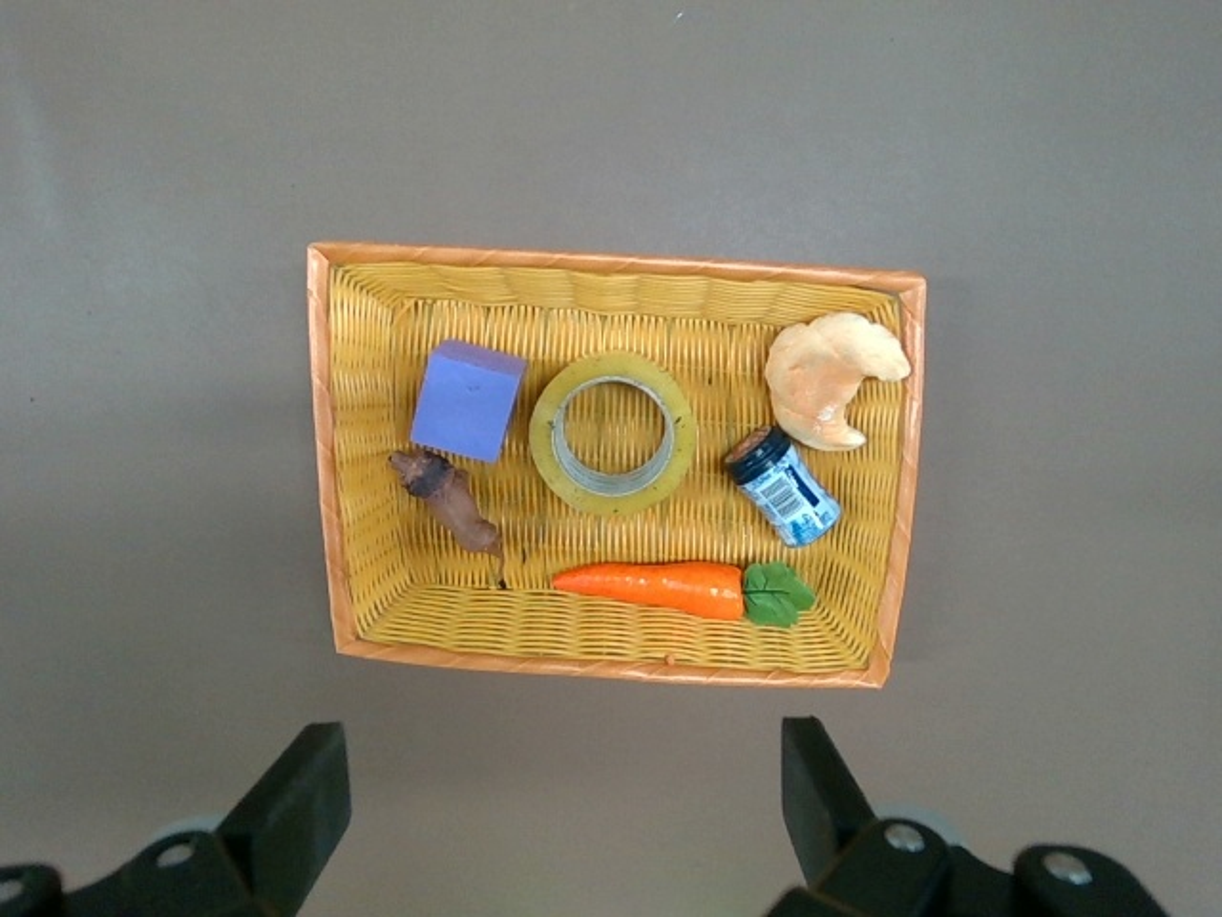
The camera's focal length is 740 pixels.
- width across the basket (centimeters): 39.6
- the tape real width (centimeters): 10.9
